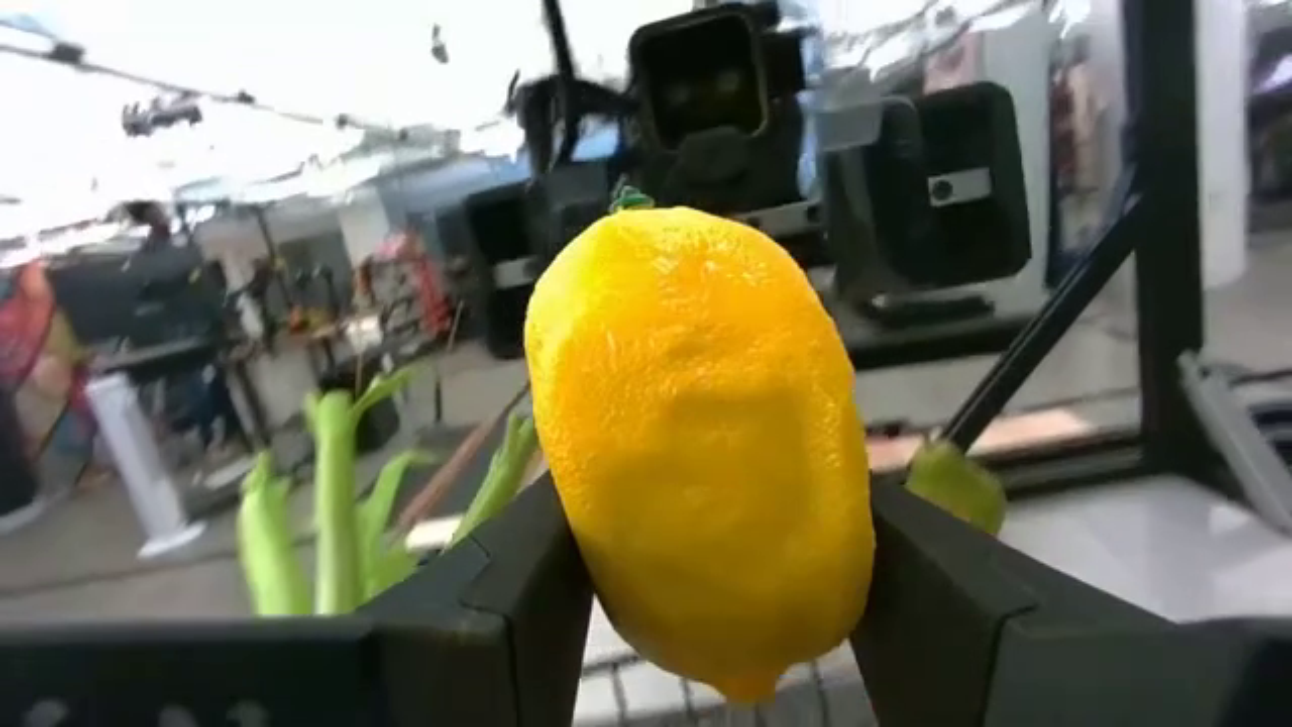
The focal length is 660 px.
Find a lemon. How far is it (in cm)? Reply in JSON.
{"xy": [695, 475], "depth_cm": 7.6}
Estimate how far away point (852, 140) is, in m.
0.205
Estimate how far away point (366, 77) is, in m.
3.710
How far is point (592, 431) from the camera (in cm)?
7.7
